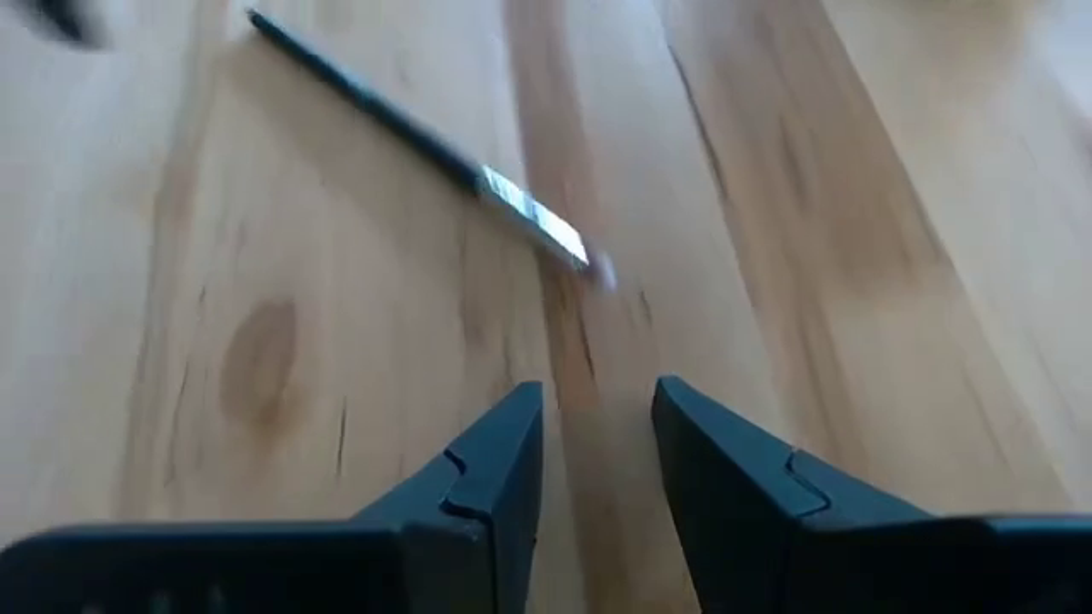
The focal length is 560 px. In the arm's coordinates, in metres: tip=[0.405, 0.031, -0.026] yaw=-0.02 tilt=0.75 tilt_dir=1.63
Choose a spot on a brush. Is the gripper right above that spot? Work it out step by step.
Brush: pixel (427, 145)
Where the gripper would land: (607, 406)
Offset right in the picture ≈ -0.040 m
Offset up in the picture ≈ 0.061 m
Picture right, in the arm's axes = (cos(yaw), sin(yaw)) = (cos(-0.02), sin(-0.02)) = (1.000, -0.020)
Picture up, in the arm's axes = (-sin(yaw), cos(yaw)) = (0.020, 1.000)
Move = offset right · picture right + offset up · picture up = -0.040 · (1.000, -0.020) + 0.061 · (0.020, 1.000) = (-0.039, 0.062) m
Target = tip + move = (0.405, 0.031) + (-0.039, 0.062) = (0.366, 0.093) m
Distance to move = √((-0.039)² + 0.062²) = 0.073 m
Lined up (within 0.02 m)? 0.073 ≥ 0.02, so no
